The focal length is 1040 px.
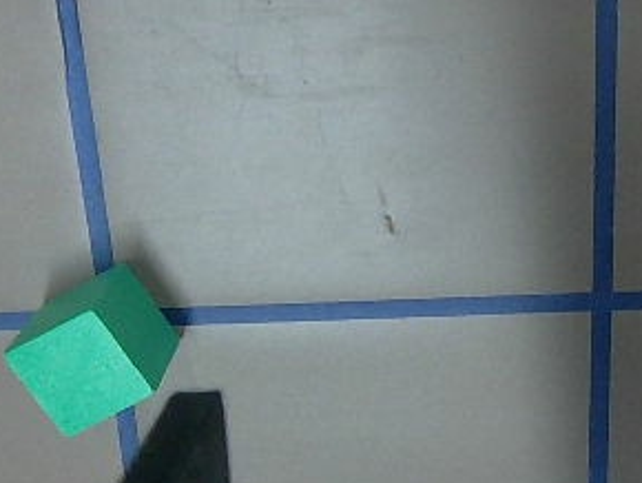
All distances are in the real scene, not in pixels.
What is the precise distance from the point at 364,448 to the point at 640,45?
0.811 feet

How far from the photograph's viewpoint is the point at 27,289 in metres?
0.527

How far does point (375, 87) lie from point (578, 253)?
0.126 m

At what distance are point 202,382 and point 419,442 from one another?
0.114 m

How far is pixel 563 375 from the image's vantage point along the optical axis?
0.515 m

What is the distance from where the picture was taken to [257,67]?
0.470 m

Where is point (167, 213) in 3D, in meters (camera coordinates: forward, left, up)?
(0.503, 0.072, 0.014)

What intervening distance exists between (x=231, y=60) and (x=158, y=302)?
0.417 ft

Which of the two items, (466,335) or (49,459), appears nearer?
(466,335)

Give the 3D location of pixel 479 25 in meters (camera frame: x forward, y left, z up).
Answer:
(0.451, -0.070, 0.096)

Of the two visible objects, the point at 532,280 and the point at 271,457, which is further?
the point at 271,457

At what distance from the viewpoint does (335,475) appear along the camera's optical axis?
0.551 meters

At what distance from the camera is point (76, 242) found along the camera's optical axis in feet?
1.687

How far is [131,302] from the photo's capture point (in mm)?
501

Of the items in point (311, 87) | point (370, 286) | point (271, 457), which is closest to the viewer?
point (311, 87)

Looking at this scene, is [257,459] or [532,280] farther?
[257,459]

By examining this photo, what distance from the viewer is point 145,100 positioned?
48.2 cm

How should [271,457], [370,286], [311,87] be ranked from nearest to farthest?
[311,87] < [370,286] < [271,457]

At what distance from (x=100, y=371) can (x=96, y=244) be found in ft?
0.218

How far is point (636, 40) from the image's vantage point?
44.5cm

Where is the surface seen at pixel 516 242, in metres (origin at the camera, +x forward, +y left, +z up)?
(0.489, -0.093, -0.001)

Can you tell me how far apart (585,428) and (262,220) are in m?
0.195

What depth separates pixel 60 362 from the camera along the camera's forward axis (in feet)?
1.567
